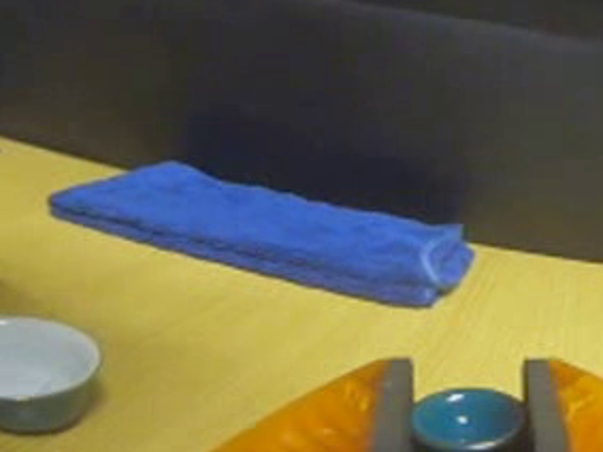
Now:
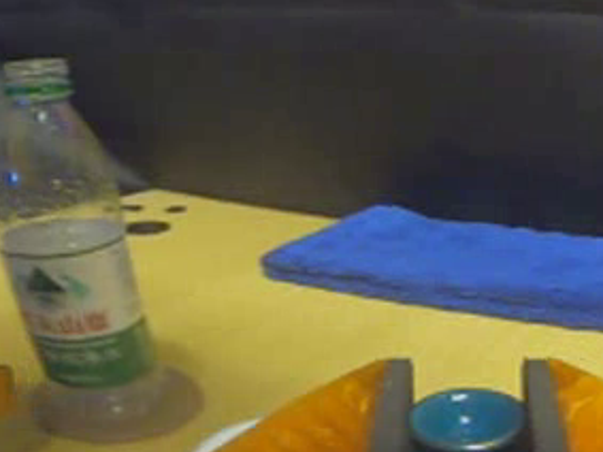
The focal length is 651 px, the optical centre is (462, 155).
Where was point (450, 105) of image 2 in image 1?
[232, 75]
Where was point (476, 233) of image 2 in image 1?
[241, 195]
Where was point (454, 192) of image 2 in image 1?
[228, 156]
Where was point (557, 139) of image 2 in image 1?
[320, 115]
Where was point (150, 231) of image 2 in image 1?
out of view
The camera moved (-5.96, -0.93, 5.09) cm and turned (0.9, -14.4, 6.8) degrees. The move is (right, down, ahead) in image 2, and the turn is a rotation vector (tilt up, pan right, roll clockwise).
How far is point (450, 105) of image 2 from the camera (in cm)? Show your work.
In image 1: (232, 75)
Lens distortion: too large to triangulate
Estimated depth ≈ 52.7 cm
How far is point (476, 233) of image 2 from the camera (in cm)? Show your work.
In image 1: (241, 195)
Lens distortion: too large to triangulate
Estimated depth ≈ 54.7 cm
